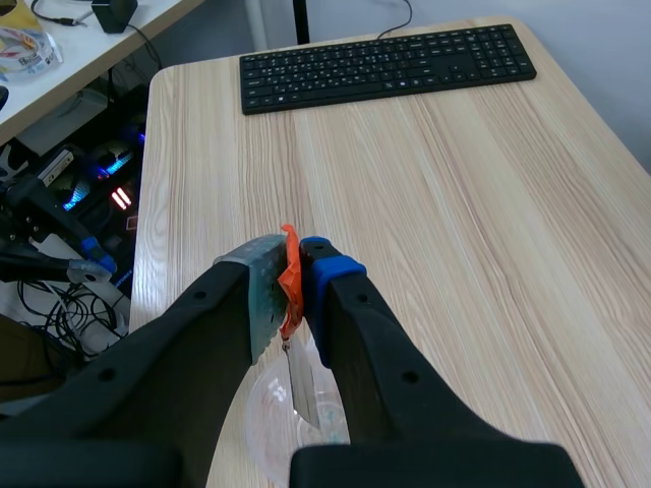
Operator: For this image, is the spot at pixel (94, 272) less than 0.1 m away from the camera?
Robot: no
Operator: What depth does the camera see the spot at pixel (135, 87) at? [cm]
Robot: Depth: 101.6 cm.
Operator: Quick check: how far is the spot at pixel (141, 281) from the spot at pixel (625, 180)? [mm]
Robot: Just about 559 mm.
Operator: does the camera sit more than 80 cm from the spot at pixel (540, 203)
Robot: no
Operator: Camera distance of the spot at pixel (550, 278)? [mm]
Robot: Approximately 400 mm.
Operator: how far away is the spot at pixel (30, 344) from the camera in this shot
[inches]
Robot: Roughly 36.7 in from the viewpoint.
